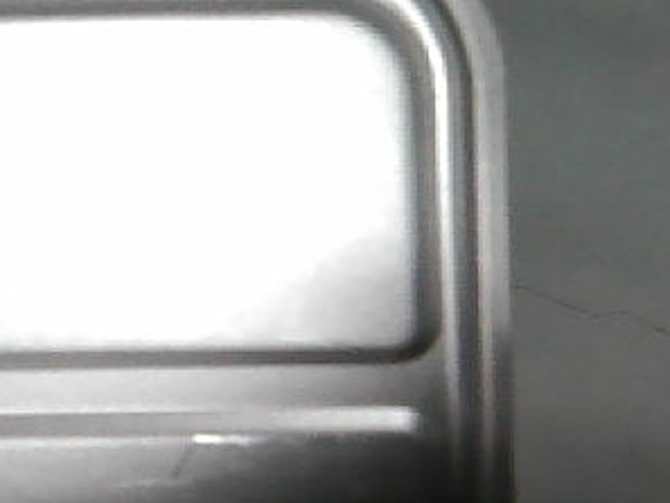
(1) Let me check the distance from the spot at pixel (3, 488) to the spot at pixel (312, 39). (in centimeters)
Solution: ~6.4 cm
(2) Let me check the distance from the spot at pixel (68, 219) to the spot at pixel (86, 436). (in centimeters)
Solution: ~2.6 cm
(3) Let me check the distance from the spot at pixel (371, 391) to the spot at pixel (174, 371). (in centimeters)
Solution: ~2.3 cm
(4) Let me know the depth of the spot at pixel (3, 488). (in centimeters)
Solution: ~13.7 cm
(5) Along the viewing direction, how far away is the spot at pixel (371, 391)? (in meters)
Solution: ~0.127 m
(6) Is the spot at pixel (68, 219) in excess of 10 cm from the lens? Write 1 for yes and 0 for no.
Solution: 1
